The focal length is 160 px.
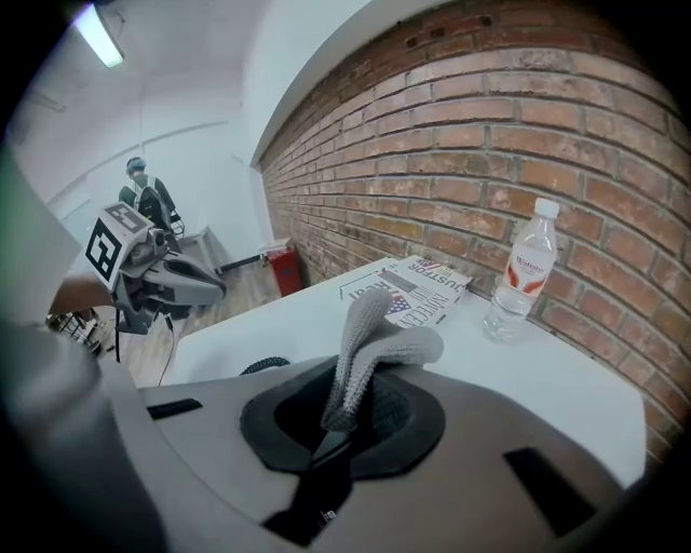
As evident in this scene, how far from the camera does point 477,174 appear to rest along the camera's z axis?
242mm

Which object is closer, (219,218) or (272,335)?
(272,335)

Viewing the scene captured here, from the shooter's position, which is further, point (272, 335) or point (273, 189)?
point (273, 189)

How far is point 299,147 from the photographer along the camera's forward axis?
795mm

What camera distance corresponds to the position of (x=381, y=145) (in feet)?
1.30

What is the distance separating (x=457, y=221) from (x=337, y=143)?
54.0 centimetres

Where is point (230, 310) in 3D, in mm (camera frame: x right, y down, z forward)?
(-1228, 371, 1485)

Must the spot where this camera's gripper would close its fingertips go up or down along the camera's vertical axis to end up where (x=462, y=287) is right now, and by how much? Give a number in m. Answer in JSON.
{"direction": "up", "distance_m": 0.027}

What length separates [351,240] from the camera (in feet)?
2.24

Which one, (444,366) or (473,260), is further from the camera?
(473,260)

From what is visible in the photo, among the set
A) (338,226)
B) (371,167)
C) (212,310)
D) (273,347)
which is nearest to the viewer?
(273,347)

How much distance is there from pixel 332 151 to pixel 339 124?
0.12 m

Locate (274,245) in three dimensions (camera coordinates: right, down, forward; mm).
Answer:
(-617, -253, 1311)

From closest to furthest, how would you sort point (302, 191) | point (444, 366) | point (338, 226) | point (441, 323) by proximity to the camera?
point (444, 366) < point (441, 323) < point (338, 226) < point (302, 191)

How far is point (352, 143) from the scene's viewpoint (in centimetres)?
47.9

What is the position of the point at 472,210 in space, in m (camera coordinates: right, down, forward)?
(0.263, -0.137, 0.280)

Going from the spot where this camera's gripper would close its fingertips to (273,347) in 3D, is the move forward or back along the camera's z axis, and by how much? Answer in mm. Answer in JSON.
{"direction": "forward", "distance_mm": 139}

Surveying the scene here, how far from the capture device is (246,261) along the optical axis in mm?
2401

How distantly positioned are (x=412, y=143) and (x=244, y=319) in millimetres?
566

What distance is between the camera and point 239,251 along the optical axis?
2287 mm

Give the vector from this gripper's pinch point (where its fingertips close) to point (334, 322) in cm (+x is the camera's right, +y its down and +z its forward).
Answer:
(-1.7, 3.3, 18.4)

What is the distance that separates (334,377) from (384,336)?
41 millimetres

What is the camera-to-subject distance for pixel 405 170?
373 mm

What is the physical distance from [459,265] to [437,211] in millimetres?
139

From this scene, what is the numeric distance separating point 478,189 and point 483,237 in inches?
3.87

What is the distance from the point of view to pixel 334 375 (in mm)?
81

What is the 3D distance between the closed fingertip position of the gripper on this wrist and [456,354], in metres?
0.21
